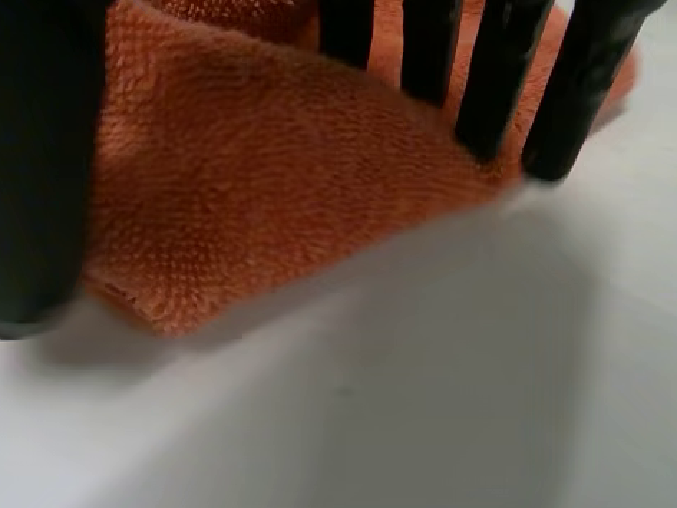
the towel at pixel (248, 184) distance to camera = 0.132m.
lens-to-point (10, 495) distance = 0.094m.
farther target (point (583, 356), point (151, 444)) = Point (583, 356).
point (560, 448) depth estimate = 0.107m.
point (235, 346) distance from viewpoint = 0.121m.
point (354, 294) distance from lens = 0.136m.
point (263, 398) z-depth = 0.112m.
